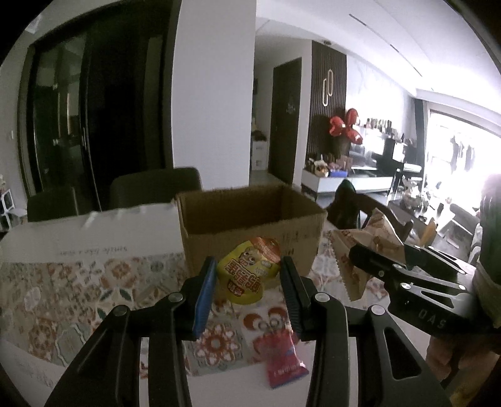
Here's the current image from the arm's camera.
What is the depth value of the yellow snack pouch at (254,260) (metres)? 0.113 m
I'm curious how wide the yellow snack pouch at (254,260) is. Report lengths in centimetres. 4.0 cm
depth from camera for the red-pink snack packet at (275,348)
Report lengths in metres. 0.215 m
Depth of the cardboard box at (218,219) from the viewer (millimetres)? 390 mm
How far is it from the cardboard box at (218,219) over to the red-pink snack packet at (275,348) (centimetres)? 26.4 cm
